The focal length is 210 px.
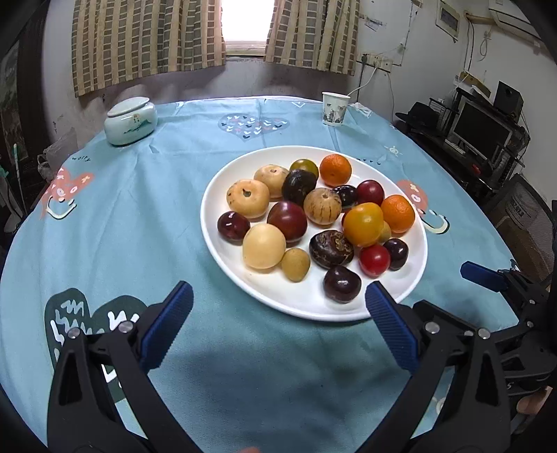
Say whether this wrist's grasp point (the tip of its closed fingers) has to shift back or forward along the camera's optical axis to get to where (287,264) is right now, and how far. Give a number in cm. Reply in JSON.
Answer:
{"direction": "forward", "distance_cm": 4.9}

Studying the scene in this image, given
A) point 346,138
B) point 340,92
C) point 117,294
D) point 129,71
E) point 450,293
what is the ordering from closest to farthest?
1. point 117,294
2. point 450,293
3. point 346,138
4. point 129,71
5. point 340,92

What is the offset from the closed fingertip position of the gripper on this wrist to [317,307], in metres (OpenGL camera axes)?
(0.032, -0.034, -0.029)

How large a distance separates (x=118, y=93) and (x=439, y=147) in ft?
5.87

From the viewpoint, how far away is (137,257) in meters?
0.19

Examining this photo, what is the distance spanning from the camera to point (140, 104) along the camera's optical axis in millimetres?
343

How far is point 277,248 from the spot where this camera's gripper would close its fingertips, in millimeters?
48

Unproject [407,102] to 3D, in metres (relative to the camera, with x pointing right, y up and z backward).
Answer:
(0.861, 0.788, -1.071)

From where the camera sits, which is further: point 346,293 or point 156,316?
point 346,293

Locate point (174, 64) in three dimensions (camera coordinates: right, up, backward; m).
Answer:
(-0.448, 0.675, -0.656)

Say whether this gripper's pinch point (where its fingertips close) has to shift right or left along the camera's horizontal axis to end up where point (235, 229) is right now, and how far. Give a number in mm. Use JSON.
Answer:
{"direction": "left", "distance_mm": 39}

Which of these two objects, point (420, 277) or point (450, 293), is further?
point (450, 293)

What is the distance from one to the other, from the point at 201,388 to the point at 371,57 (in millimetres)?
1436

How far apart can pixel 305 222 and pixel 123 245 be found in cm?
20.2

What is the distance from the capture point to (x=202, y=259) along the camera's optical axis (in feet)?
0.64

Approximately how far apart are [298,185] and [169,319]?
181mm

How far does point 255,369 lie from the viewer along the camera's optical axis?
132 mm

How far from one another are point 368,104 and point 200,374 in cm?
140.1

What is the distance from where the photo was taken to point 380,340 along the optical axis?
15.3cm

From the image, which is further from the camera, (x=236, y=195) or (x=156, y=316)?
(x=236, y=195)

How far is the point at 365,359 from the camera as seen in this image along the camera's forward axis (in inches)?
5.56

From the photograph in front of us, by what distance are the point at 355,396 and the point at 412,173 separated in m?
0.39

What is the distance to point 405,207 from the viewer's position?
21.4cm

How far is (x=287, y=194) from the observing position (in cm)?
22.6

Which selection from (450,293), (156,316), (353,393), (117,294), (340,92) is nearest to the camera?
(156,316)

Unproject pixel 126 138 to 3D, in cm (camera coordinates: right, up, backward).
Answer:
(-32.4, 17.8, -34.8)

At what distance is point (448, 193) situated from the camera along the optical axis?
319 mm
